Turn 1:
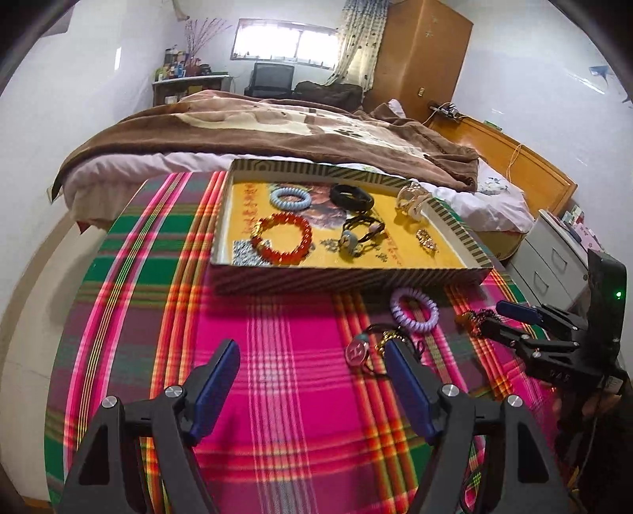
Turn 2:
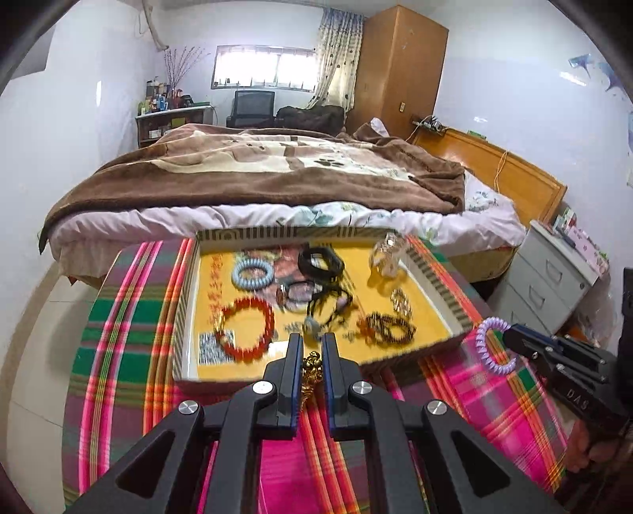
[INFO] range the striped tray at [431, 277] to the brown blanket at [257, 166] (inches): 29.2
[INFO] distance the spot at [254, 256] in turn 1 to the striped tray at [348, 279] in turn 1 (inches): 3.7
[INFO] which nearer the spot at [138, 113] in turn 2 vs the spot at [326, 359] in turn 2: spot at [326, 359] in turn 2
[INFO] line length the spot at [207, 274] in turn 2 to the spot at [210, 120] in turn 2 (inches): 96.8
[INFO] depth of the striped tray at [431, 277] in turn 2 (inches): 12.9
